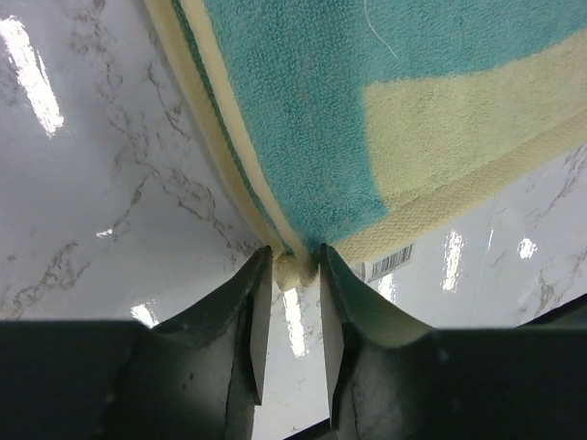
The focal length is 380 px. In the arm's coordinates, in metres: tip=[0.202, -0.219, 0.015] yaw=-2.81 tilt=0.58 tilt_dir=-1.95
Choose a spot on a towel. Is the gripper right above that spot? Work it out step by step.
Towel: at (365, 105)
Spot straight below the gripper: (293, 255)
Offset right in the picture ≈ 0.026 m
Offset up in the picture ≈ 0.057 m
Picture right, in the arm's axes = (cos(yaw), sin(yaw)) = (cos(-2.81), sin(-2.81)) = (-0.946, -0.326)
Picture up, in the arm's axes = (-sin(yaw), cos(yaw)) = (0.326, -0.946)
Move = offset right · picture right + offset up · picture up = 0.026 · (-0.946, -0.326) + 0.057 · (0.326, -0.946) = (-0.006, -0.062) m
Goal = tip + move = (0.202, -0.219) + (-0.006, -0.062) = (0.196, -0.281) m
Distance to move = √((-0.006)² + (-0.062)²) = 0.062 m
Lined up (within 0.02 m)? 0.062 ≥ 0.02, so no
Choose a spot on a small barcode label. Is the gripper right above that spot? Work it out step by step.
Small barcode label: at (384, 266)
Spot straight below the gripper: (293, 255)
Offset right in the picture ≈ 0.051 m
Offset up in the picture ≈ -0.025 m
Picture right, in the arm's axes = (cos(yaw), sin(yaw)) = (cos(-2.81), sin(-2.81)) = (-0.946, -0.326)
Picture up, in the arm's axes = (-sin(yaw), cos(yaw)) = (0.326, -0.946)
Move = offset right · picture right + offset up · picture up = 0.051 · (-0.946, -0.326) + (-0.025) · (0.326, -0.946) = (-0.056, 0.007) m
Goal = tip + move = (0.202, -0.219) + (-0.056, 0.007) = (0.146, -0.212) m
Distance to move = √((-0.056)² + 0.007²) = 0.056 m
Lined up (within 0.02 m)? 0.056 ≥ 0.02, so no
